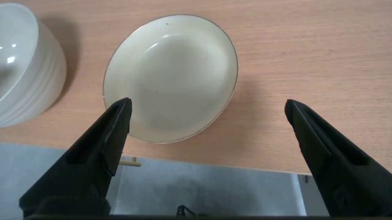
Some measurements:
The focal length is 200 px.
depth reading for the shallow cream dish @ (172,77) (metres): 0.220
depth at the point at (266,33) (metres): 0.216
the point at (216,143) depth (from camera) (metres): 0.186
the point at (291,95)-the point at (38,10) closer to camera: point at (291,95)
